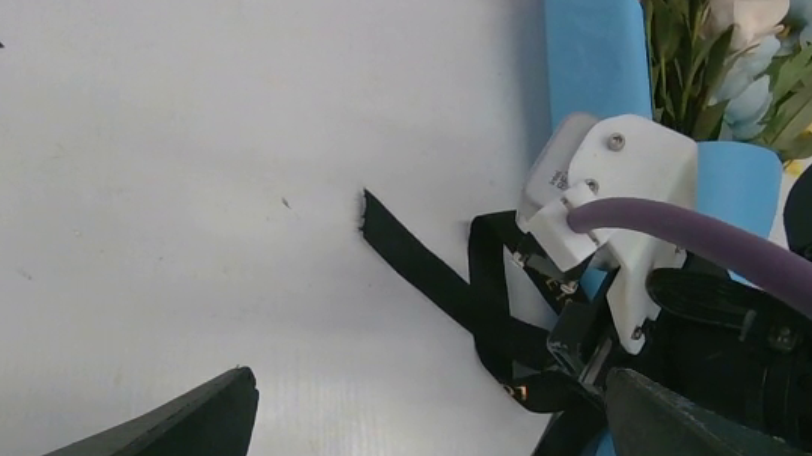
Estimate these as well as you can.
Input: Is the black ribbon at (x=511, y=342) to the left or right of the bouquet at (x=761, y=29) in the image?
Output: Left
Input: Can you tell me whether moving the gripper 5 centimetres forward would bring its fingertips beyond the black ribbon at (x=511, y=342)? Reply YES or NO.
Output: NO
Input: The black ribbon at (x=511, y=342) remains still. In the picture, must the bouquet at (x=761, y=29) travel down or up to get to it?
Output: Down
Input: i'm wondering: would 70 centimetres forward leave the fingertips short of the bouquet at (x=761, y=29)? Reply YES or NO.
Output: NO
